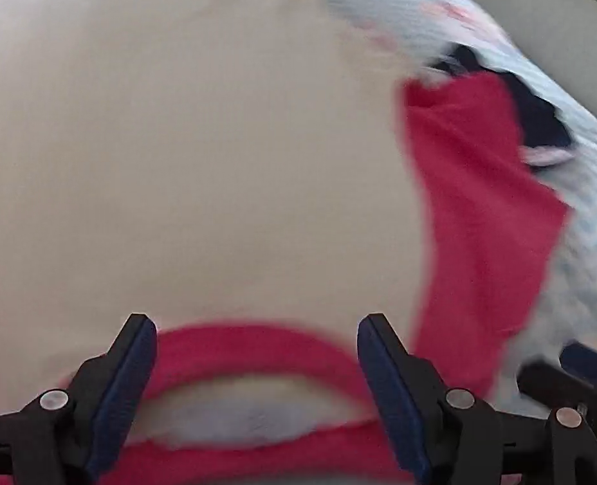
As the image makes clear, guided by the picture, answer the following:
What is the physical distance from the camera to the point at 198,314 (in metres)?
0.181

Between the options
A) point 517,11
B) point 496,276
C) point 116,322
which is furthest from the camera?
point 517,11

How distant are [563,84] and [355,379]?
35.86 inches

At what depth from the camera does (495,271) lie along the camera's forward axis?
0.265m

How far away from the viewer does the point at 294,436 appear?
16.3 cm

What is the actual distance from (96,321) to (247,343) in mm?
68

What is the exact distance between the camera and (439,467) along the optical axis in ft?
0.217

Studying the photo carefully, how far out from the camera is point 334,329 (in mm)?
201

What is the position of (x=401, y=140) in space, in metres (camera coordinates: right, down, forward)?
(0.090, -0.086, 0.327)

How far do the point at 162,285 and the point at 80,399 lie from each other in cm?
11.2

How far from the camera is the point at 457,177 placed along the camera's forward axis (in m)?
0.314

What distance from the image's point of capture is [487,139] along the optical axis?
0.349m

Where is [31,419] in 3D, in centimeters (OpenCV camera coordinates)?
(-5.3, 3.7, 6.2)

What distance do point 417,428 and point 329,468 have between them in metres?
0.111

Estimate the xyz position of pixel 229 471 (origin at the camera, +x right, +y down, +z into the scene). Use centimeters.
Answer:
(-2.6, 9.6, 14.6)

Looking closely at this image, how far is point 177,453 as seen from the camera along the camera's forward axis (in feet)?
0.465

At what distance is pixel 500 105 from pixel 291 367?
0.359 m

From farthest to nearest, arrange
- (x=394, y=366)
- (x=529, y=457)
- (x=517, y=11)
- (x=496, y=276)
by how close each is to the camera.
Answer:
(x=517, y=11)
(x=496, y=276)
(x=394, y=366)
(x=529, y=457)

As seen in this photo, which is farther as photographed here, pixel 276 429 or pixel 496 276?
pixel 496 276

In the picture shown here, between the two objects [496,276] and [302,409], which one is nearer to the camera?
[302,409]

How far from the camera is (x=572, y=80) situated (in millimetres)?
711

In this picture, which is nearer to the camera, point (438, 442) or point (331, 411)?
point (438, 442)
